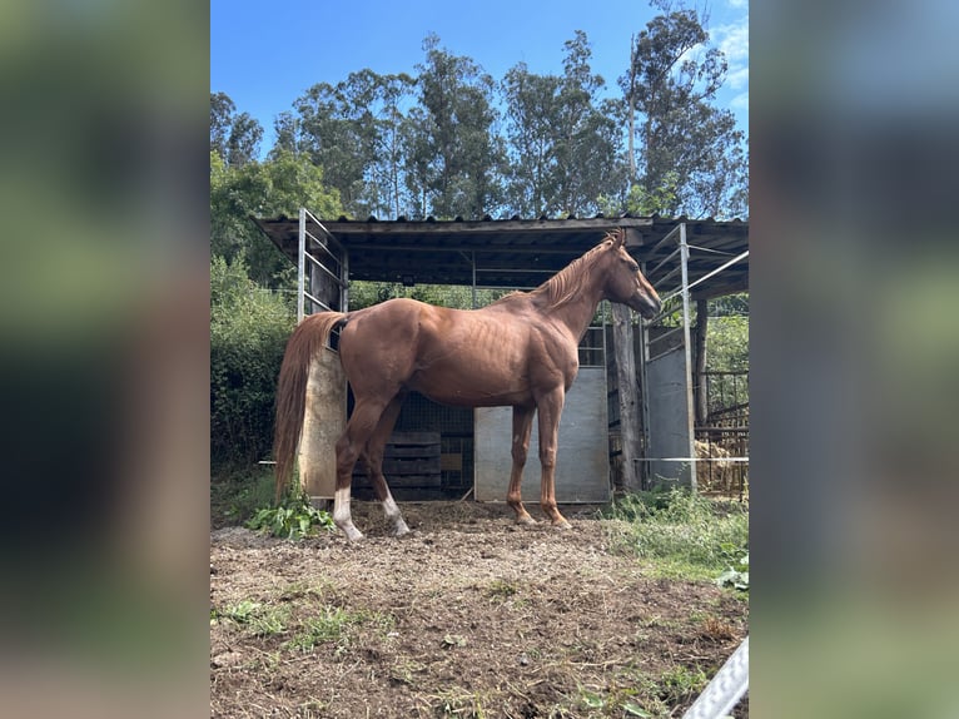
Tell me how long the chestnut horse at 458,368 is, end to end.
A) 248 centimetres
B) 122 centimetres

A) 248 centimetres

Depth to the chestnut horse at 458,368, please.
A) 176 centimetres
B) 277 centimetres
C) 112 centimetres
D) 435 centimetres

D) 435 centimetres

